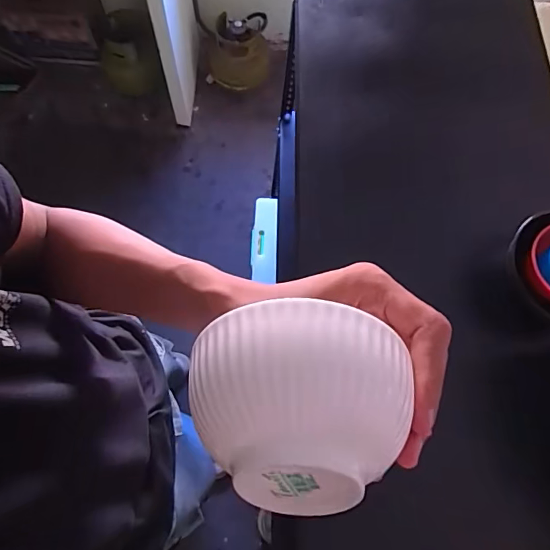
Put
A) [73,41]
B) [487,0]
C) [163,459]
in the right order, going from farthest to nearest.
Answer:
1. [73,41]
2. [487,0]
3. [163,459]

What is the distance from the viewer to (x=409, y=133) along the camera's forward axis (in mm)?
752

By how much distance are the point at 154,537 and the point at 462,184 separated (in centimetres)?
72.4

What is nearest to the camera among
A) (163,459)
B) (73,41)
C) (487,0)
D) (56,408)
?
(56,408)

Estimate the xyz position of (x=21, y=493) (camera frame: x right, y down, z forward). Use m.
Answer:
(-0.154, 0.130, 0.263)

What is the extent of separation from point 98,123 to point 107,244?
5.476ft

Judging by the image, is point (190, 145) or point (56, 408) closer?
point (56, 408)

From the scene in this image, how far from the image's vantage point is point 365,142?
2.527 ft

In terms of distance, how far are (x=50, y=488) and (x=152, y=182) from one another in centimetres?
161.3

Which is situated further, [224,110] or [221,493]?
[224,110]

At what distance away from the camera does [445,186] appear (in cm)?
80.6

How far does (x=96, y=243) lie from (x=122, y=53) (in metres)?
1.585

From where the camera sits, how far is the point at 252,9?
1.760m

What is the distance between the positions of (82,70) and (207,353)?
2108mm

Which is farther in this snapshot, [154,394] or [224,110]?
[224,110]

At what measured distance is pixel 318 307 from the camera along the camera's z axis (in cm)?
19.5

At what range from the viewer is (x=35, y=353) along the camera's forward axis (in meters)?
0.298

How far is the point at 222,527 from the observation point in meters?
1.371

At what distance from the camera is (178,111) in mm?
1675

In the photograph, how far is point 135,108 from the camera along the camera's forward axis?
5.969 feet

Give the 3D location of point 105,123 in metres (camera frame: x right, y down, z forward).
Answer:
(-0.736, -0.659, 1.780)

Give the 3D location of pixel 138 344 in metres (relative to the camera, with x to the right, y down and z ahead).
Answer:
(-0.180, 0.087, 0.562)

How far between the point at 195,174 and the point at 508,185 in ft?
4.149
